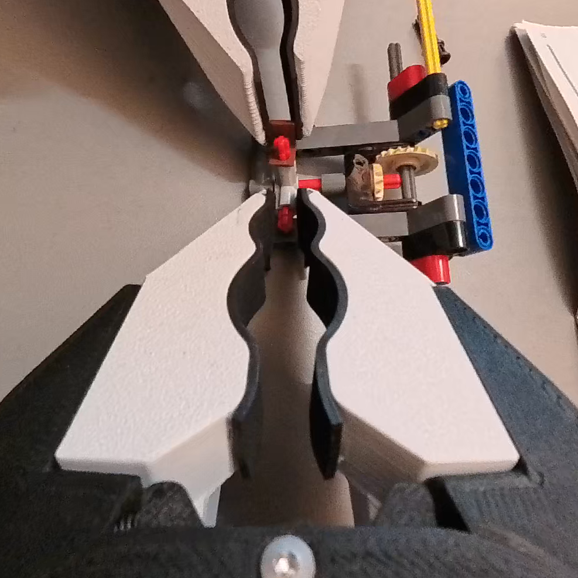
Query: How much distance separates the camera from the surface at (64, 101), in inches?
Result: The camera is 6.1 in from the surface at (64, 101).
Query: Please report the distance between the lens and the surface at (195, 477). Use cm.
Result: It's about 7.3 cm away.
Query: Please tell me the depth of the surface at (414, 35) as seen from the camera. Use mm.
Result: Close to 191 mm.
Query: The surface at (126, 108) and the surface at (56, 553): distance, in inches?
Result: I get 5.7 in.
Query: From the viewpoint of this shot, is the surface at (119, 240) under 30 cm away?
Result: Yes
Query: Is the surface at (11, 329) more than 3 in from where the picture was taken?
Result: Yes
